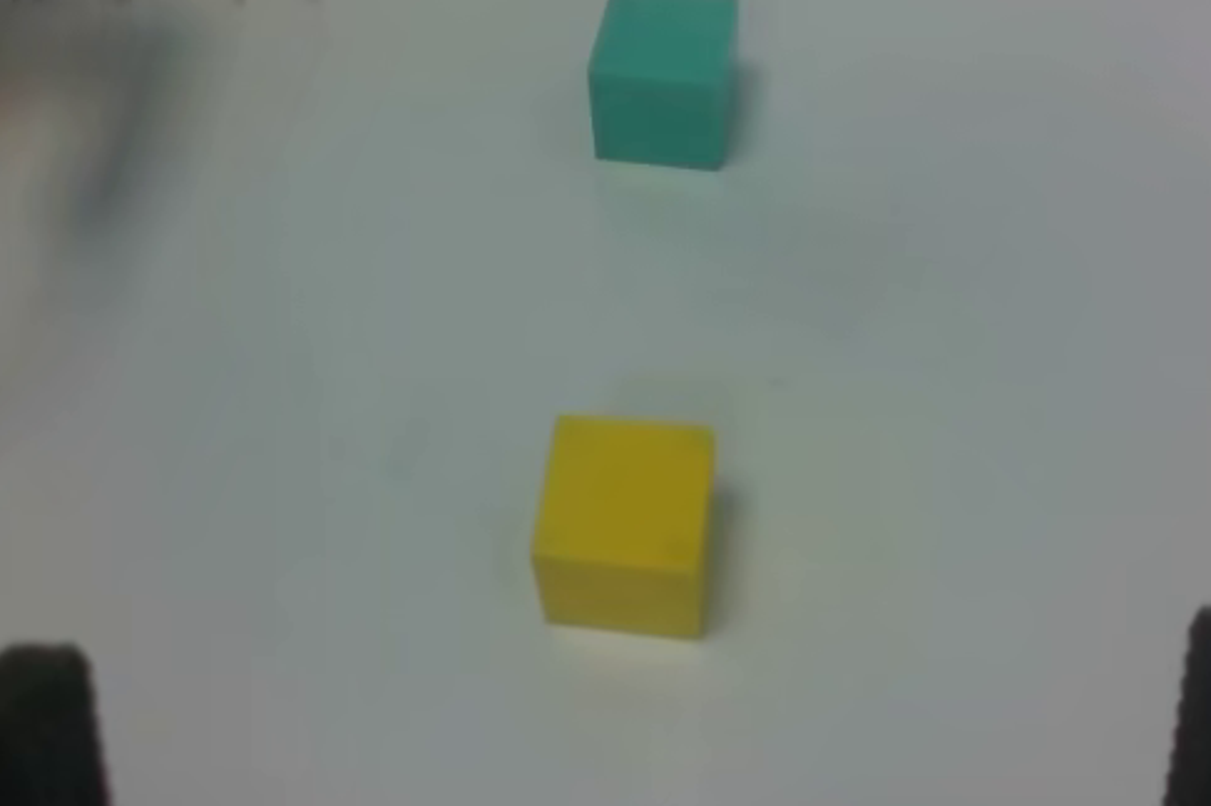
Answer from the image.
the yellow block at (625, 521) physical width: 37 millimeters.
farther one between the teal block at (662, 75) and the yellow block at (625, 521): The teal block.
